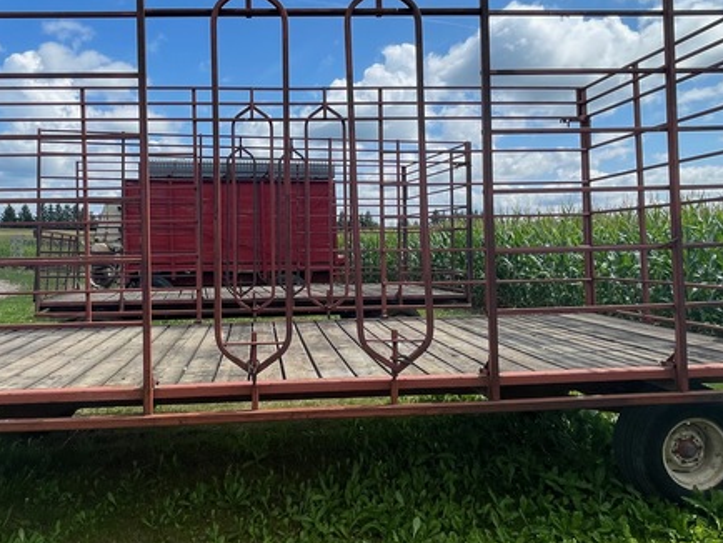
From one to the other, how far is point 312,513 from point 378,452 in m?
0.80

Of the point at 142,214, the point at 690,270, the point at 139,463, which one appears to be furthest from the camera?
the point at 690,270

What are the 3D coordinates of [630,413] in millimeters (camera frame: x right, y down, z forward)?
(1535, 825, 3798)

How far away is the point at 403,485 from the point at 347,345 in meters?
1.00

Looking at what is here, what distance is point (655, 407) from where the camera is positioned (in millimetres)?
3728

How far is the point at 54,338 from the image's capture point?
194 inches

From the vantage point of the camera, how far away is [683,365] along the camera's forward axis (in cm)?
361

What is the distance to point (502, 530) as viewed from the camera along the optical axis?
3.41 meters

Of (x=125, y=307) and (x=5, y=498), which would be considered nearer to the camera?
(x=5, y=498)

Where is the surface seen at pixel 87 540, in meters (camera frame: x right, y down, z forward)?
(-1.52, 1.48, 3.17)

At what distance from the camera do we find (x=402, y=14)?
137 inches

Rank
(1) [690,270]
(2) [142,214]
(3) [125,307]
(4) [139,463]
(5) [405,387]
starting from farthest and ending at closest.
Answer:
1. (1) [690,270]
2. (3) [125,307]
3. (4) [139,463]
4. (5) [405,387]
5. (2) [142,214]

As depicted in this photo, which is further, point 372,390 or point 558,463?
point 558,463

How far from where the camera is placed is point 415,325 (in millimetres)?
5444

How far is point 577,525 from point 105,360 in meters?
2.97

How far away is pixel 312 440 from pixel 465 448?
1.06 metres

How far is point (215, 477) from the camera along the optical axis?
380 centimetres

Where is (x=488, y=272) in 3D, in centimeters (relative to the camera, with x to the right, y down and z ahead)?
(64, 0, 327)

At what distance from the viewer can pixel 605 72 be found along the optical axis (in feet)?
12.2

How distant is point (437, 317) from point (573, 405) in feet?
11.6

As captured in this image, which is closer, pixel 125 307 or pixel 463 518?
pixel 463 518

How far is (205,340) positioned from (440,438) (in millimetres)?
1931

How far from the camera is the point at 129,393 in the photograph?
2.99m
